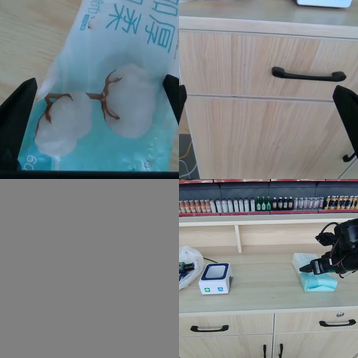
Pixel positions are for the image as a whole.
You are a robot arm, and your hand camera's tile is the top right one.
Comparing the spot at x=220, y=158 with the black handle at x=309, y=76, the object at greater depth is the spot at x=220, y=158.
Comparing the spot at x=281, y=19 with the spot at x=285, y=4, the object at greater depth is the spot at x=285, y=4.
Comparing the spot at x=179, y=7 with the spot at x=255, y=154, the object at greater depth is the spot at x=255, y=154.
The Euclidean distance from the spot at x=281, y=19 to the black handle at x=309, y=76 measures 3.8 inches.
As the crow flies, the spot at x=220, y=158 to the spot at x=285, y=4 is 15.4 inches.
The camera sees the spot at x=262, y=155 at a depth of 19.6 inches.
